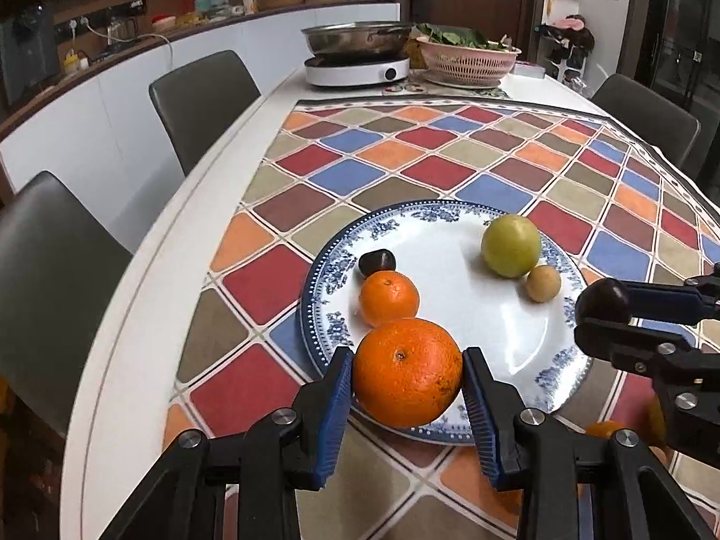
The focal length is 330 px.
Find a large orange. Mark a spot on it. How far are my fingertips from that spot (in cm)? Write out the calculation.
Where the fingertips would meet: at (407, 358), depth ≈ 13.1 cm
Large orange: at (406, 368), depth ≈ 10.2 cm
Forward = object depth - fingertip depth = 10.2 - 13.1 = -2.9 cm
Right of the fingertips ≈ 0.0 cm
Down from the fingertips ≈ -0.4 cm
Total distance = sqrt(forward^2 + right^2 + down^2) = sqrt((-2.9)^2 + 0.0^2 + (-0.4)^2) = 2.9 cm
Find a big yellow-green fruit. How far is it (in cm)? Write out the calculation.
Location: (510, 241)
Opposite edges: (511, 214), (511, 277)
Span in the image = 277 - 214 = 63 px
True span ≈ 4.9 cm
Depth = focal length * true span / span in the image = 330 * 4.9 / 63 = 25.7 cm
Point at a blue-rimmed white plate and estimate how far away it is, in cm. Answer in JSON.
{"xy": [524, 339], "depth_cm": 21.8}
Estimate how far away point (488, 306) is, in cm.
23.9
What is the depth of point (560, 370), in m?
0.19
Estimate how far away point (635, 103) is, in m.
0.63
